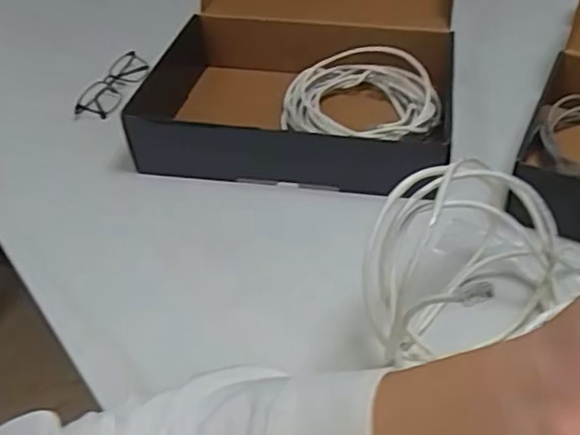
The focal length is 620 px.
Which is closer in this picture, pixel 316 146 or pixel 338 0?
pixel 316 146

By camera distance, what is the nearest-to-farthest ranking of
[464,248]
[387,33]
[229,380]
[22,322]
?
[229,380]
[464,248]
[387,33]
[22,322]

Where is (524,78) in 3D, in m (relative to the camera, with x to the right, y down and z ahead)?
(0.334, -0.198, 0.832)

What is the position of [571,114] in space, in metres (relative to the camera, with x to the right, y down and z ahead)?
(0.337, -0.124, 0.695)

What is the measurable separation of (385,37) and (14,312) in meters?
1.285

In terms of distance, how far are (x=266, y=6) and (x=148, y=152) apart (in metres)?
0.565

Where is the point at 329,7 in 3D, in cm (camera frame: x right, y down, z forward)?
(7.3, -38.3, 109.3)

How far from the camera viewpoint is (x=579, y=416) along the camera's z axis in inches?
8.27

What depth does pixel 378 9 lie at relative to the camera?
1.058 meters

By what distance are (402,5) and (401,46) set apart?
339 millimetres

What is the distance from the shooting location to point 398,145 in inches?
23.37

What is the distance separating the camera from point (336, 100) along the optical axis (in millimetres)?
790

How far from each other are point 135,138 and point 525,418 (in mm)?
529

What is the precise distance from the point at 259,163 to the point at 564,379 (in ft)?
1.554

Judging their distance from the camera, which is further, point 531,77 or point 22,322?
point 22,322

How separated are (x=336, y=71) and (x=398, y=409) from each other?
1.905 ft

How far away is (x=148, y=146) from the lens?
2.197ft

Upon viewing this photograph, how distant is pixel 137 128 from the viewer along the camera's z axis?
654 mm

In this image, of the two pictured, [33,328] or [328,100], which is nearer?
[328,100]

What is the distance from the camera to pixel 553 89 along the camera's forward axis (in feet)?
2.266

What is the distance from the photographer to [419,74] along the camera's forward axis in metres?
0.758

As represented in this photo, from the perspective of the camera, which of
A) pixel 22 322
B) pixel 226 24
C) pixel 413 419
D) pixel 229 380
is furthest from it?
pixel 22 322

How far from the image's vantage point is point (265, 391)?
0.327 metres
